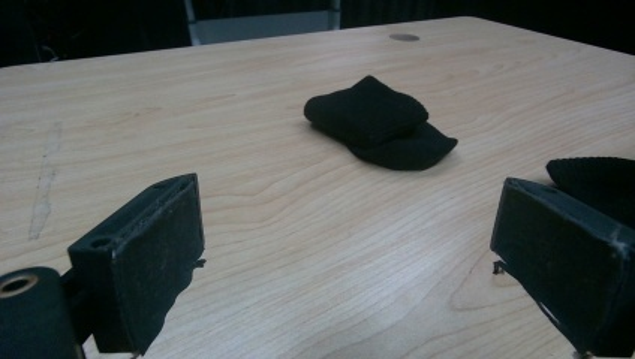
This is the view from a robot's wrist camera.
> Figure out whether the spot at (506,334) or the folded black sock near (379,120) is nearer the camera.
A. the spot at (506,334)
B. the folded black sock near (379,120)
A
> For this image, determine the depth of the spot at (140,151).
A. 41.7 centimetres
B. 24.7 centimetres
B
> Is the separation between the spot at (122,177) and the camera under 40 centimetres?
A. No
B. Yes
B
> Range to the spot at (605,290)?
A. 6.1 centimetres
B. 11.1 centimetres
A
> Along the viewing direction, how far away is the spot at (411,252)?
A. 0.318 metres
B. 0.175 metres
B
